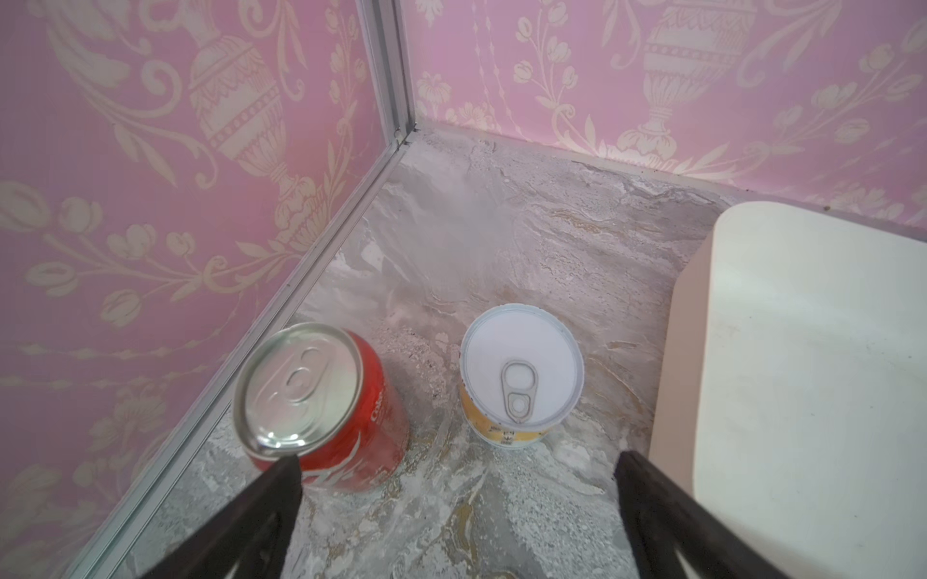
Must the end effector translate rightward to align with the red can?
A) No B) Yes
A
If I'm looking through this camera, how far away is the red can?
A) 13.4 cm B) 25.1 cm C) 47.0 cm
A
